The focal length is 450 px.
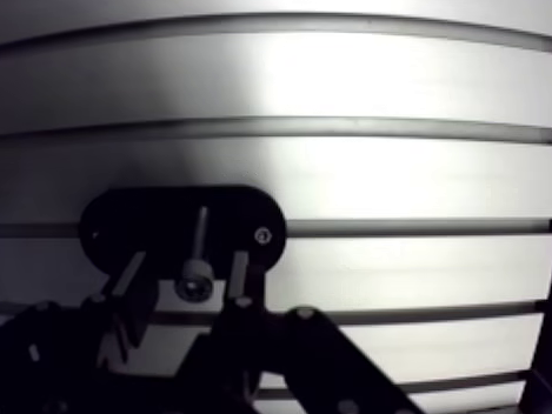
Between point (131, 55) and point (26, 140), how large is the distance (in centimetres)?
7.7

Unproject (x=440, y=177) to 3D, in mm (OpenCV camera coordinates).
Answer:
(82, -15, 214)

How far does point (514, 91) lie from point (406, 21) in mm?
66

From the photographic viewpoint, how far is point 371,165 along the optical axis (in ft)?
0.70

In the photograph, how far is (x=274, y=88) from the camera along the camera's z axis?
204 mm

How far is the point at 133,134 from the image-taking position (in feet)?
0.71

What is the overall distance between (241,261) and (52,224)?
126 mm

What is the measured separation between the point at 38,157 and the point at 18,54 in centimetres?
5.9

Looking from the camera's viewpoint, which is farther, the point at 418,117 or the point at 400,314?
the point at 400,314

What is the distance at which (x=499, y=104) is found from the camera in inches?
8.02

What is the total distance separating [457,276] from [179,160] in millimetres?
156

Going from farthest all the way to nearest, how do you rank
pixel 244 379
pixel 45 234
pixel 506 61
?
pixel 45 234 → pixel 506 61 → pixel 244 379

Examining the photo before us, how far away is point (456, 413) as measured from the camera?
0.818 feet

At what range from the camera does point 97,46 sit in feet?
0.65

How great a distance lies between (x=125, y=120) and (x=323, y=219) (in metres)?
0.11

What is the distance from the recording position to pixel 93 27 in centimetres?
19.9

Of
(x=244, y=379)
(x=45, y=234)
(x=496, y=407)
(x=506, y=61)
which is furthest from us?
(x=496, y=407)

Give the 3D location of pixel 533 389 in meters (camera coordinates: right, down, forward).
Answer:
(0.173, 0.121, 0.248)

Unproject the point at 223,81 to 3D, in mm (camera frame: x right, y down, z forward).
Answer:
(-24, -58, 204)

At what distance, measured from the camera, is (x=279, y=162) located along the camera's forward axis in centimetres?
21.3

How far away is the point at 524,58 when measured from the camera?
198mm

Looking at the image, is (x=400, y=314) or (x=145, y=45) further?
(x=400, y=314)

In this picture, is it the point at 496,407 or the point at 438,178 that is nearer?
the point at 438,178
